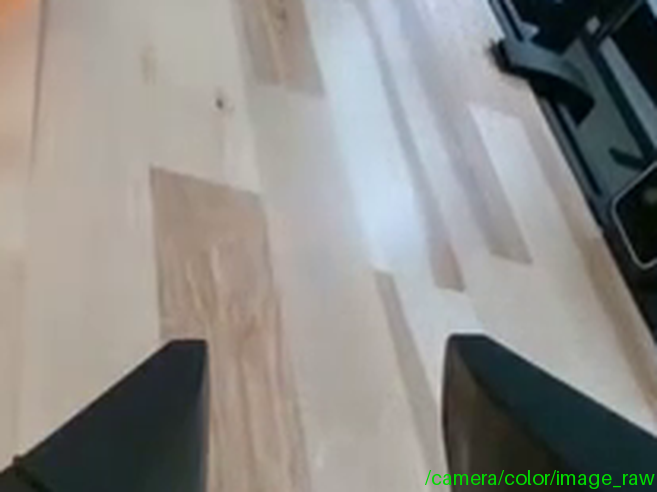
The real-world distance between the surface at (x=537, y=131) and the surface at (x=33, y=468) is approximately 19.7 inches.
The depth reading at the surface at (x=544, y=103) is 22.7 inches.
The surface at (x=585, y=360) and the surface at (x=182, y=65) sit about 8.1 inches from each other.
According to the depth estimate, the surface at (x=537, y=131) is 21.7 inches from the camera.
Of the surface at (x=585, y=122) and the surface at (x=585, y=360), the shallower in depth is the surface at (x=585, y=360).
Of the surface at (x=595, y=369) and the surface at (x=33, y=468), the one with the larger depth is the surface at (x=595, y=369).
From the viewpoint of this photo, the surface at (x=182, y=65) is 17.0 inches away.
